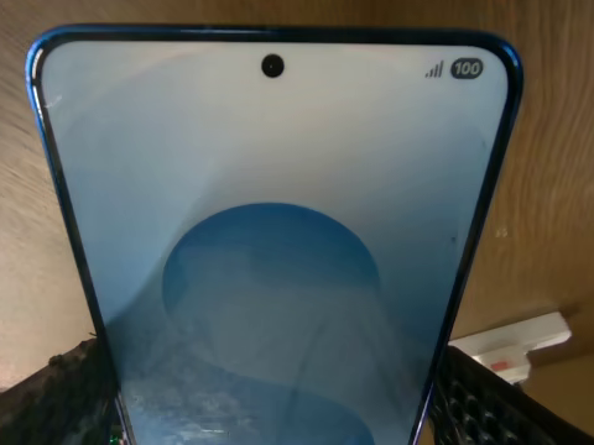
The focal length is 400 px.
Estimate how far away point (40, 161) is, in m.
0.160
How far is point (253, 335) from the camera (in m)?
0.083
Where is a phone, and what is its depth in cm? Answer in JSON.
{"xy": [275, 155], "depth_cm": 6.5}
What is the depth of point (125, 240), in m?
0.073
